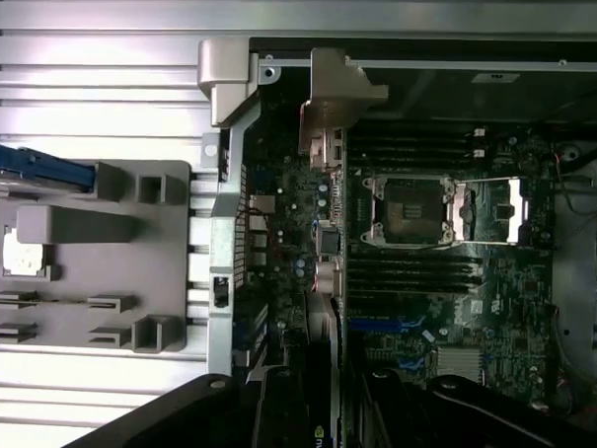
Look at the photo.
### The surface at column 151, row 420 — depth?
3.3 inches

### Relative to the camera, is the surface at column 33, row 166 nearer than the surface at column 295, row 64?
no

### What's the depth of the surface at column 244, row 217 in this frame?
14.0 inches

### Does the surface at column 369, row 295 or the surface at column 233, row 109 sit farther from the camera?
the surface at column 369, row 295

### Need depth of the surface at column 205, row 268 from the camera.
16.7 inches

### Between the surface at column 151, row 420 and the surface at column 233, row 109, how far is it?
8.4 inches

